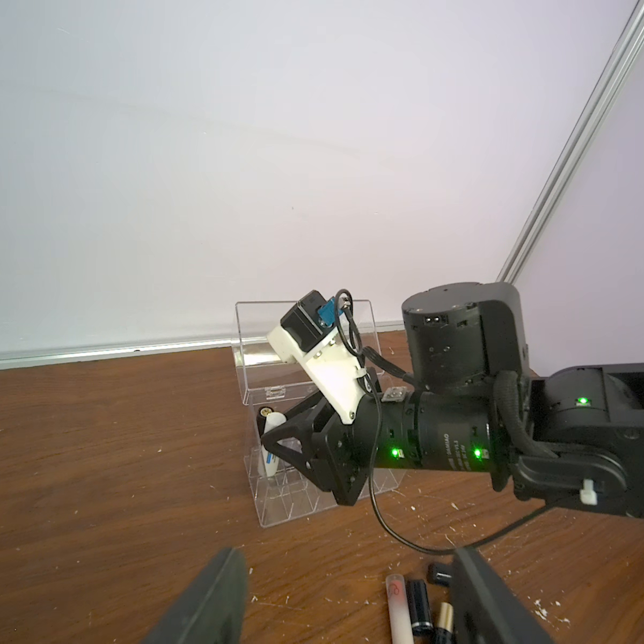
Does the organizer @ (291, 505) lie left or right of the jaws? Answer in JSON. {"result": "left"}
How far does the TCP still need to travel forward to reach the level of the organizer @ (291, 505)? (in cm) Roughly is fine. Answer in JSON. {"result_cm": 23}
